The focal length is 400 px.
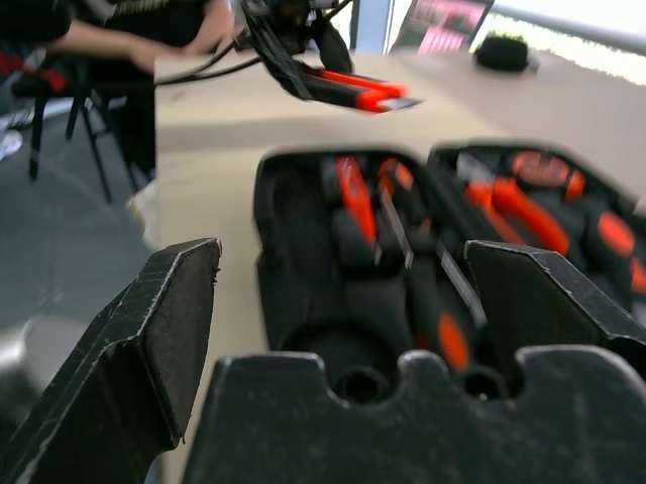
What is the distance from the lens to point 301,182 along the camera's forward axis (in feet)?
1.086

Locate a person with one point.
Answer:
(131, 29)

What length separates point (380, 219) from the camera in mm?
287

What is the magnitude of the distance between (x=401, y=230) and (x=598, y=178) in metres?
0.188

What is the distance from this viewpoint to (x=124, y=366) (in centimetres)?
5.8

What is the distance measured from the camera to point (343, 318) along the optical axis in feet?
0.711

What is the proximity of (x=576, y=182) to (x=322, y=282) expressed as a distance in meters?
0.239

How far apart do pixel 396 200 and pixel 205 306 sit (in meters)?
0.235

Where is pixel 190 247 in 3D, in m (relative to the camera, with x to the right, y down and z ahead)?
(-0.028, 0.002, 0.086)

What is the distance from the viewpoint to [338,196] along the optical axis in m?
0.306

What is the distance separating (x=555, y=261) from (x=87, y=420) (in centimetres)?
8.1

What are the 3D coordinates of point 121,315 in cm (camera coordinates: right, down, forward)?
(-3.1, 1.2, 6.2)

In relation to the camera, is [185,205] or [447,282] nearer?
[447,282]

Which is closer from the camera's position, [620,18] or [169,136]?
[169,136]

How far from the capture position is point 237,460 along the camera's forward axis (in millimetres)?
40

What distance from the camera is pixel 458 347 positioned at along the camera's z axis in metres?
0.195

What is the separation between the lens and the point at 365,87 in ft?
1.002

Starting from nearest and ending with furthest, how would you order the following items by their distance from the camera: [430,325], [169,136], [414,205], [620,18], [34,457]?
[34,457] < [430,325] < [414,205] < [169,136] < [620,18]
